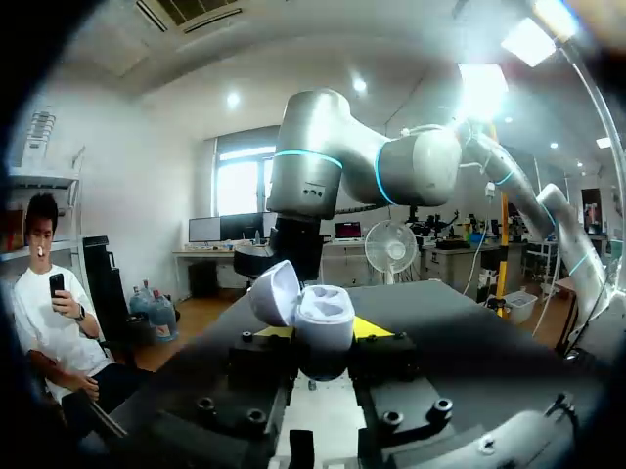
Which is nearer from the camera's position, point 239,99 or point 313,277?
point 313,277

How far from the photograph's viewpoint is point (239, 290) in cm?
283.9

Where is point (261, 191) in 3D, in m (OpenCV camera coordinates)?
(-0.905, -0.718, 2.930)

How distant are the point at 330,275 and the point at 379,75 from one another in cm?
244.0

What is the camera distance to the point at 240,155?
9.456 ft

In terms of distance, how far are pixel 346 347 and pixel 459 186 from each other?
10.911 feet

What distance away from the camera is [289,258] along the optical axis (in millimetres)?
257

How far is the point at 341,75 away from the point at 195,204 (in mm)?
2772

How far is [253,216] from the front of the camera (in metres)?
2.538

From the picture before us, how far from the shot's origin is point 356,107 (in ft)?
7.765

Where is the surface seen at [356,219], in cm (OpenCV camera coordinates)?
(46.7, -26.8, 277.8)

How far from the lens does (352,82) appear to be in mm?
1837

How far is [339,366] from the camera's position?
0.091 m

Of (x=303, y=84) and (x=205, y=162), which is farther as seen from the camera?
(x=205, y=162)

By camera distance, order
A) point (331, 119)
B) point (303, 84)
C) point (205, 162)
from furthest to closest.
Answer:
point (205, 162) > point (303, 84) > point (331, 119)

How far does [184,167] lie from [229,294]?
2035 millimetres

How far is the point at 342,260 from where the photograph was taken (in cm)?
245.2

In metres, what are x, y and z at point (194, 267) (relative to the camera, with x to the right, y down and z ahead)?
(-1.918, 0.423, 2.639)

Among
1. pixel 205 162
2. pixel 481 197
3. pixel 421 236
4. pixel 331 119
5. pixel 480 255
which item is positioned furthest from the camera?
pixel 205 162

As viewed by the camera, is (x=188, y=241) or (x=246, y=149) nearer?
(x=188, y=241)

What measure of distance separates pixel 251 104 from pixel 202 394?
2782 millimetres

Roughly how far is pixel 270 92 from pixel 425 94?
1.940 m

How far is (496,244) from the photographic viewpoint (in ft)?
4.399
